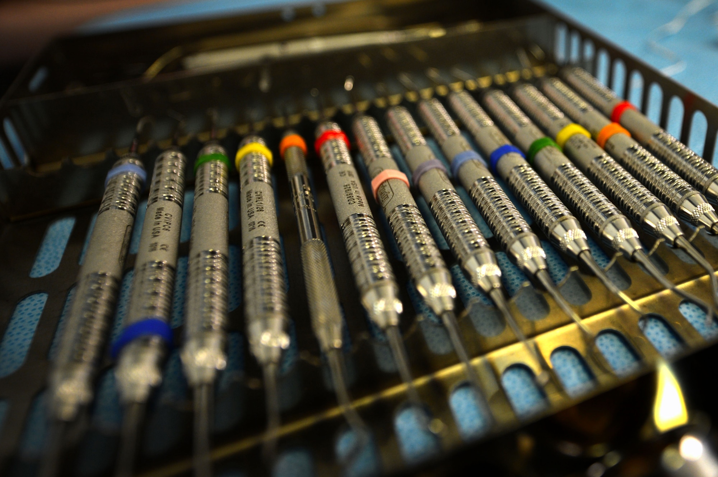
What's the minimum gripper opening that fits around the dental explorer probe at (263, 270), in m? 0.010
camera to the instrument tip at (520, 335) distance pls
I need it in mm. 147
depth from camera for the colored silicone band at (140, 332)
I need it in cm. 14.7
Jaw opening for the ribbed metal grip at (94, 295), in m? 0.010
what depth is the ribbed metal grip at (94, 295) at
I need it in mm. 157
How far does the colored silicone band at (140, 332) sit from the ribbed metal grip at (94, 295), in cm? 1.9
